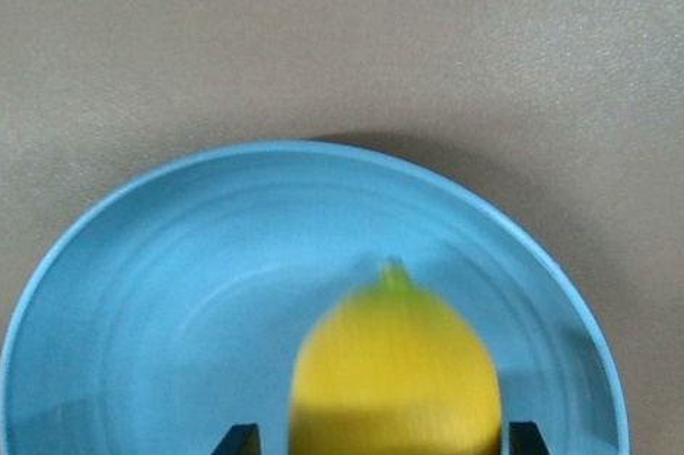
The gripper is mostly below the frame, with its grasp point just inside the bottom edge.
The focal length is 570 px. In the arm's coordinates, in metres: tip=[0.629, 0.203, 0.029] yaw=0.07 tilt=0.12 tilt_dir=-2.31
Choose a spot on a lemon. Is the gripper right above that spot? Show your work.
Lemon: pixel (393, 432)
Going straight down, the gripper lands at: (384, 441)
Error right in the image ≈ 0.006 m
Error up in the image ≈ 0.017 m
Image right, in the arm's axes = (cos(yaw), sin(yaw)) = (cos(0.07), sin(0.07)) = (0.998, 0.070)
Image up, in the arm's axes = (-sin(yaw), cos(yaw)) = (-0.070, 0.998)
Move = error right * image right + error up * image up = 0.006 * (0.998, 0.070) + 0.017 * (-0.070, 0.998) = (0.005, 0.017) m
Goal = tip + move = (0.629, 0.203) + (0.005, 0.017) = (0.634, 0.220) m
Distance to move = sqrt(0.005^2 + 0.017^2) = 0.018 m
Lined up (within 0.02 m)? 0.018 < 0.02, so yes
